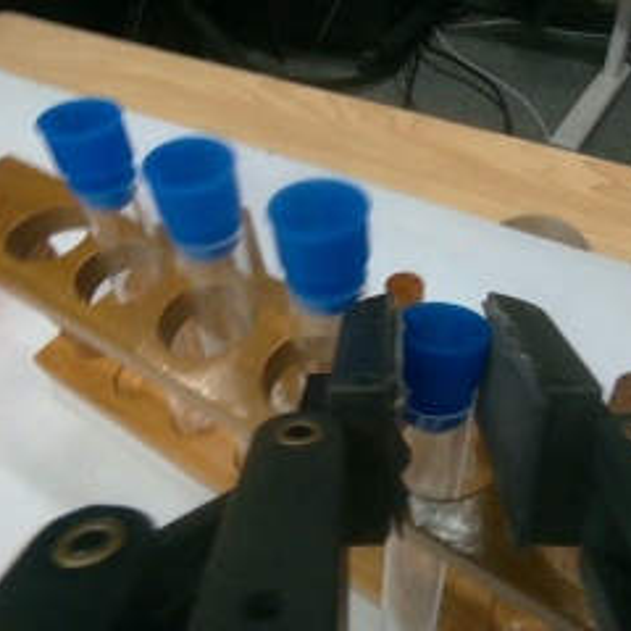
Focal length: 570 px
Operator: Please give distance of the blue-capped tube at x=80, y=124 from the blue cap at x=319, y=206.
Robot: Just about 66 mm.
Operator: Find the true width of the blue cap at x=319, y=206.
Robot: 12 mm
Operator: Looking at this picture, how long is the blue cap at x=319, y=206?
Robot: Estimated 19 mm.
